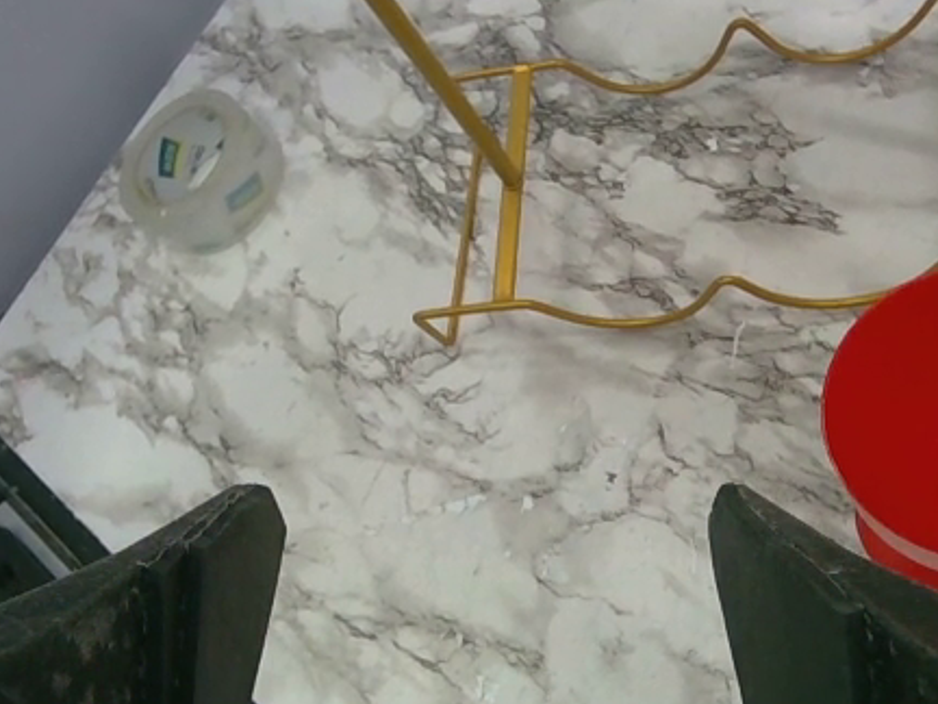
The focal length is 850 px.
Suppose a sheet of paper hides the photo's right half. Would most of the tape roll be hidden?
no
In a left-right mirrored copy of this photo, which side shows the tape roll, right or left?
right
